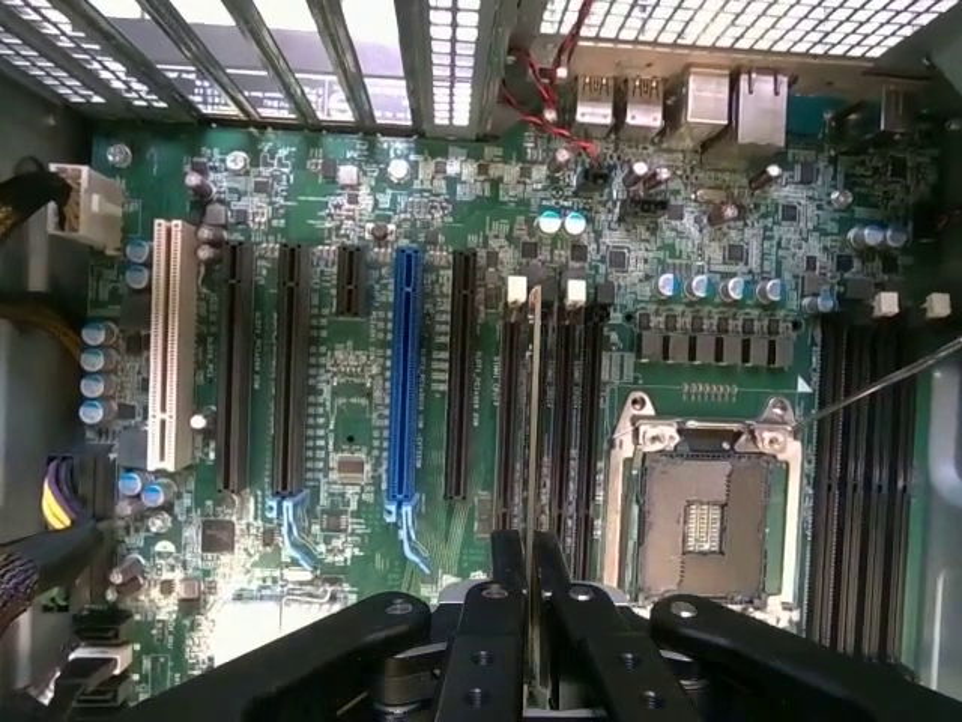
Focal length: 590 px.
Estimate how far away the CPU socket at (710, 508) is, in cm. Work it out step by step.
Real size ≈ 7.7 cm
Endpoints: (604, 505), (798, 511)
Size in pixels = √((798 - 604)² + (511 - 505)²) = 194 px
Depth = focal length · real size / size in pixels = 590 · 7.7 / 194 = 23.4 cm
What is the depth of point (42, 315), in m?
0.193
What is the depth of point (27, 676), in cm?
20.4
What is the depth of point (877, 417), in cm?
22.5
